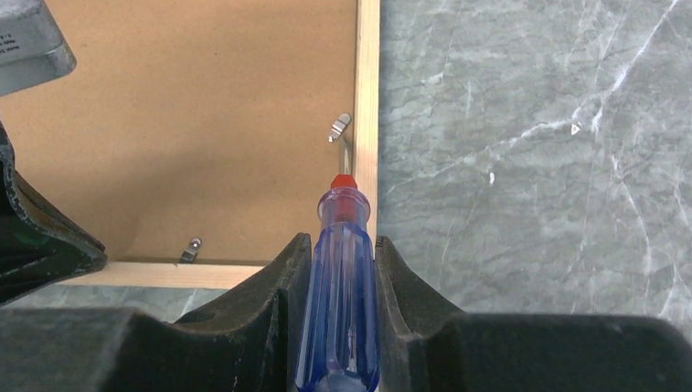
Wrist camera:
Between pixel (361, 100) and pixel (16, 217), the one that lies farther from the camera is pixel (361, 100).
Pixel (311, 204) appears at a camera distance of 26.4 cm.
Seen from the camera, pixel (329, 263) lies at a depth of 13.5 cm.
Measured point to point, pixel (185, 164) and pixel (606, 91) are 30.9 cm apart.
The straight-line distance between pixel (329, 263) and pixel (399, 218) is 14.2 cm.
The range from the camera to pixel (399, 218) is 27.0 cm.
